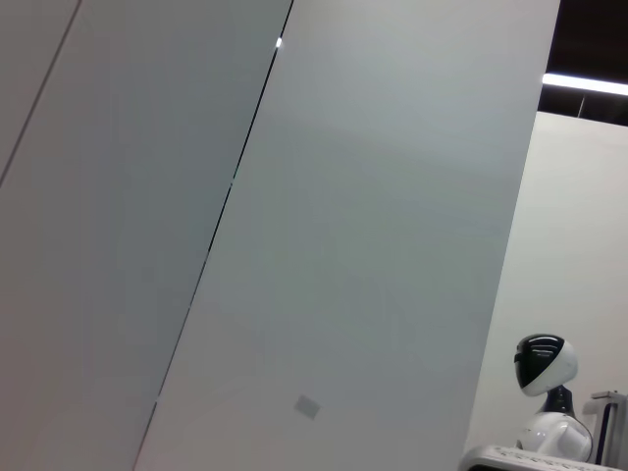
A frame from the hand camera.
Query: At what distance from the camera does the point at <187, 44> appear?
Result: 69.0 cm.
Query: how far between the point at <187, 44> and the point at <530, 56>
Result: 50.1 cm.
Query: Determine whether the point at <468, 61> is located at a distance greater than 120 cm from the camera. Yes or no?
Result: No.
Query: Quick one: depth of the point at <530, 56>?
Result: 88.0 cm.
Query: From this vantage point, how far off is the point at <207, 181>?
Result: 82.0 cm.
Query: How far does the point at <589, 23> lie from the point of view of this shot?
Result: 320.3 cm.
